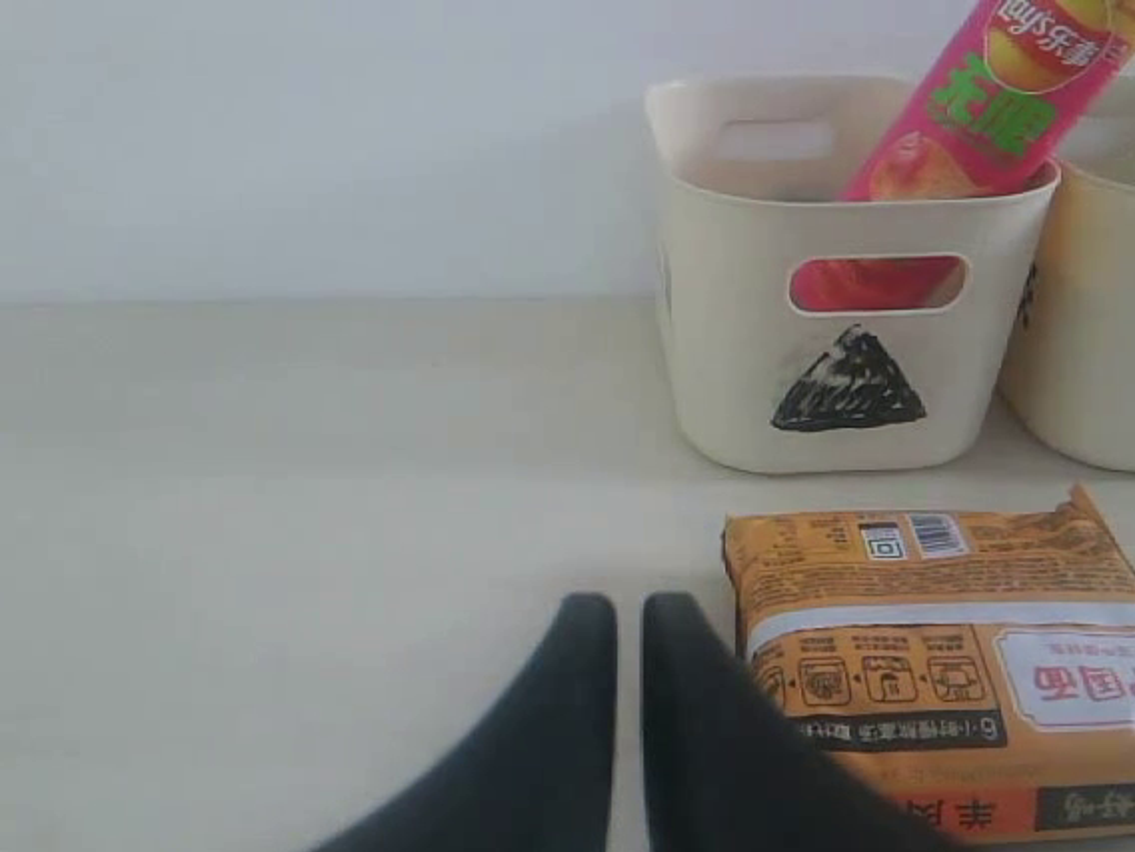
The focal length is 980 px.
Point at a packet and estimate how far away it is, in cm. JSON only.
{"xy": [988, 665], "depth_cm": 32.0}
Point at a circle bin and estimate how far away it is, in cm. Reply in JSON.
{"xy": [1130, 375], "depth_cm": 46.1}
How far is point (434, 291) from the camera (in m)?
0.674
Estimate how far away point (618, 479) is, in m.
0.487
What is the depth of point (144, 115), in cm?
60.0
